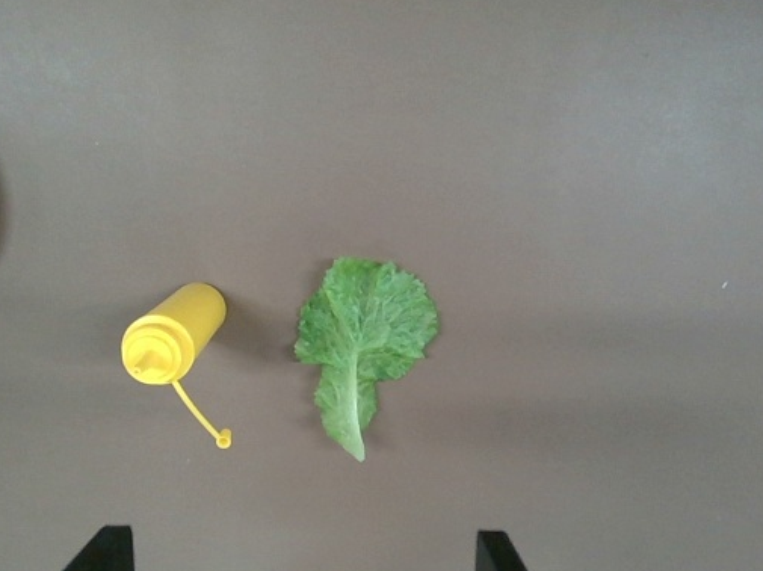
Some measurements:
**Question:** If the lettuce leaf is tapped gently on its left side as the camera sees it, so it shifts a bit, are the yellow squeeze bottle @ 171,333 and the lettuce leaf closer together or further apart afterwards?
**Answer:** further apart

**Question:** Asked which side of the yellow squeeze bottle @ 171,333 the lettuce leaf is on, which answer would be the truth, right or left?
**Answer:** right

